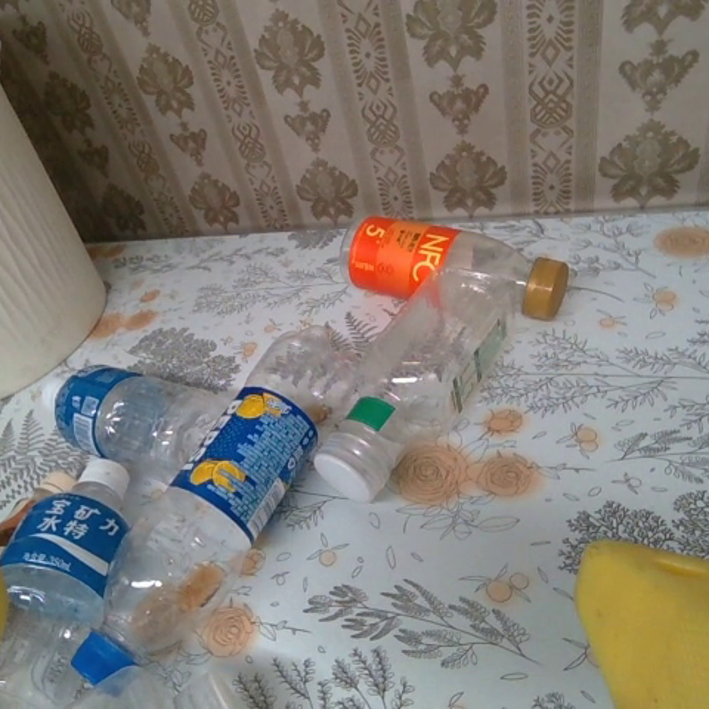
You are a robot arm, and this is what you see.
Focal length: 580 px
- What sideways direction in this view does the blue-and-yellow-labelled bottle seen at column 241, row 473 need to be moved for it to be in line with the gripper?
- Right.
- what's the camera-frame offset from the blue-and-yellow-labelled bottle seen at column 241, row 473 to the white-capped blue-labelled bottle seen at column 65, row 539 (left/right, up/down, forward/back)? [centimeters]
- Left: 9.4 centimeters, down: 3.6 centimeters and back: 0.1 centimeters.
